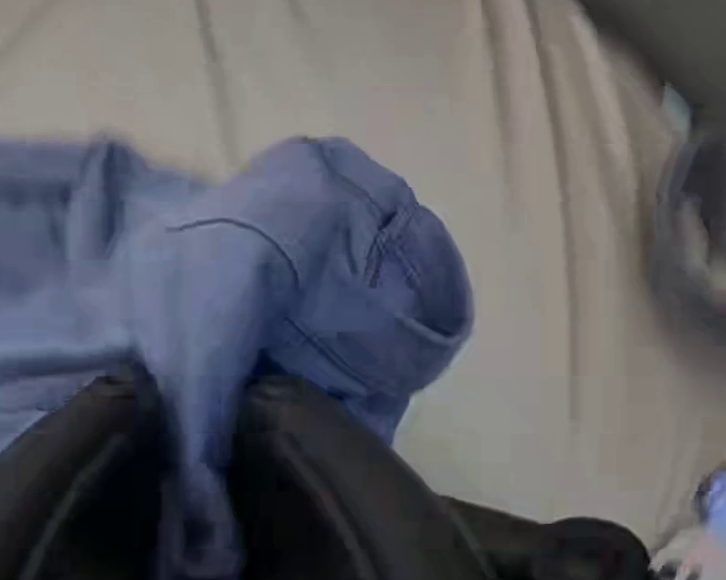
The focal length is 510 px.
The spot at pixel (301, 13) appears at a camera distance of 23.0 inches.
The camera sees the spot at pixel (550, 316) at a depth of 16.1 inches.
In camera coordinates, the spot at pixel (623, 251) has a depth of 17.7 inches.
